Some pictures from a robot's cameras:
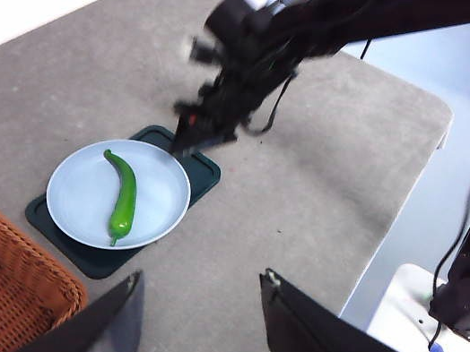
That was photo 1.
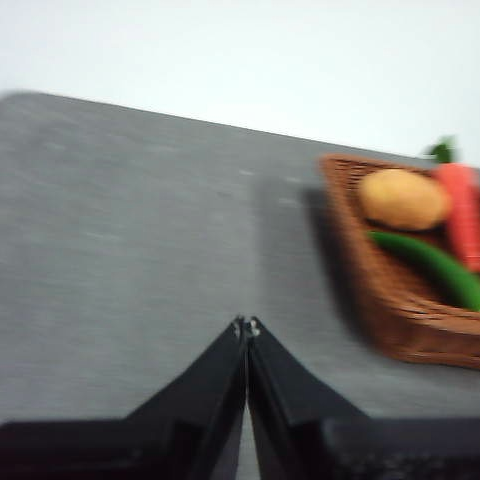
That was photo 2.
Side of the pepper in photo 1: left.
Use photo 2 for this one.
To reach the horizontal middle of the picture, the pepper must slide left.
